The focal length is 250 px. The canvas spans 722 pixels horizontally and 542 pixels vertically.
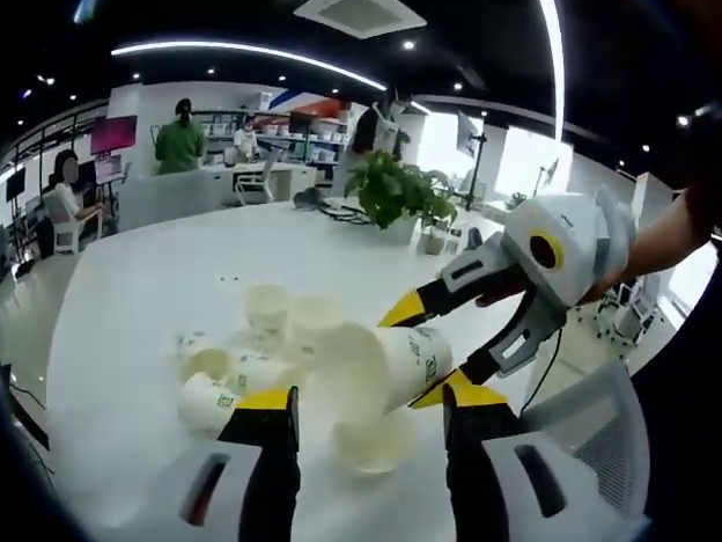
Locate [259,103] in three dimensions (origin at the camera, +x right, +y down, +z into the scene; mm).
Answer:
(-2168, -3531, 3977)

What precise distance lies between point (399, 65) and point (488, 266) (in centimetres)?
514.5

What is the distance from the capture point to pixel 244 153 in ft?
11.046

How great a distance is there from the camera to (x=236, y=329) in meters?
0.368

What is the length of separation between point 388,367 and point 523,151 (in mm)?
5454

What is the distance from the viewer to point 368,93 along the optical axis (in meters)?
4.700

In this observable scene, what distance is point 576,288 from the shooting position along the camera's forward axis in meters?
0.103

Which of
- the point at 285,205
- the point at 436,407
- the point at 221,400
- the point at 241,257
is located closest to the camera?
the point at 221,400

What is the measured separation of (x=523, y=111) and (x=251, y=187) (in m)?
5.131

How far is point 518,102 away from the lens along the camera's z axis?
3200 mm

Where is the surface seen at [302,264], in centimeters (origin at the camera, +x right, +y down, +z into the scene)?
(-14.6, -1.6, 60.2)

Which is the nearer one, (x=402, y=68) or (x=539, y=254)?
(x=539, y=254)

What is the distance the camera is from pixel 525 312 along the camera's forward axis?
14.6cm

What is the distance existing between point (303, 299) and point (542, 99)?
5164 mm

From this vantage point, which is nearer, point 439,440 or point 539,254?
point 539,254

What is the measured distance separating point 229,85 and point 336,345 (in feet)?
18.262

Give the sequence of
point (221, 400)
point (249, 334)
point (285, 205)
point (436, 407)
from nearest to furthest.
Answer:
point (221, 400) → point (436, 407) → point (249, 334) → point (285, 205)

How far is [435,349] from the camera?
162 millimetres

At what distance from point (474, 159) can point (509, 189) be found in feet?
9.504

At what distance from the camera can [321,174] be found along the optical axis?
14.788 ft

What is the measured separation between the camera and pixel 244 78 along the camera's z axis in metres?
3.360

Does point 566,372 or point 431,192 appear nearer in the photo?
point 431,192

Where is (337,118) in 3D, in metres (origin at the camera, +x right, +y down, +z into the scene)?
(-0.580, -3.579, 4.963)
